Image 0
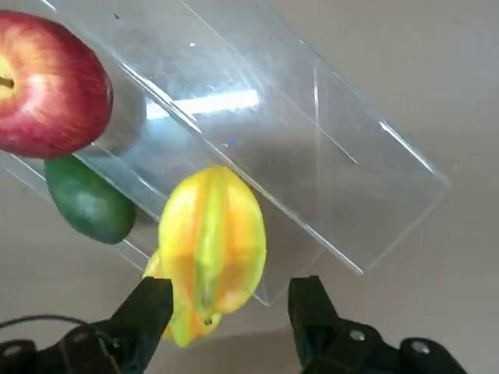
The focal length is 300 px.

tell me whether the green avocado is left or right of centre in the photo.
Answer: left
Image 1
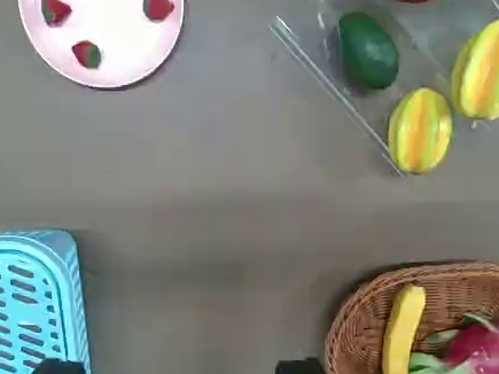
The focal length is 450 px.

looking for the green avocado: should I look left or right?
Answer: right
